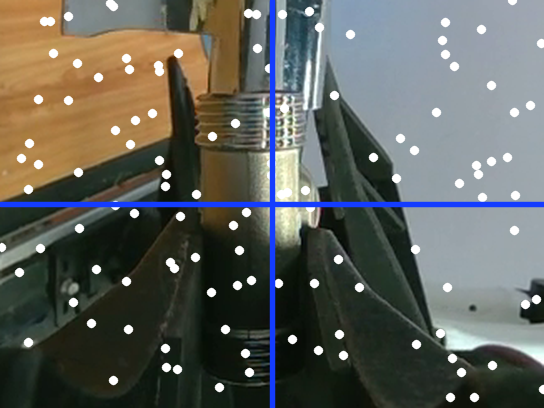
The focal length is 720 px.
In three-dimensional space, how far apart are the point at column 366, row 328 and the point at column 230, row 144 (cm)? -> Approximately 4.3 centimetres.
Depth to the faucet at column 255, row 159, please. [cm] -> Approximately 12.1 centimetres.
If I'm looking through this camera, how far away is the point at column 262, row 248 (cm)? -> Approximately 12.4 centimetres.
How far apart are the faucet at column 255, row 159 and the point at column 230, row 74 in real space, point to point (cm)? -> Approximately 1.6 centimetres.
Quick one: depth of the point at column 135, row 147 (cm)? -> Approximately 61.9 centimetres.
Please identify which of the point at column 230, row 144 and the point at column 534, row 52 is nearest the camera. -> The point at column 230, row 144.
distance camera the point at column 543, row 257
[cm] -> Approximately 80.6 centimetres.
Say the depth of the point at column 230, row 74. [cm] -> Approximately 12.5 centimetres.
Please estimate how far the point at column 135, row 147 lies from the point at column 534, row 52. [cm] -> Approximately 42.4 centimetres.
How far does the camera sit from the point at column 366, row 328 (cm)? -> Approximately 9.2 centimetres.
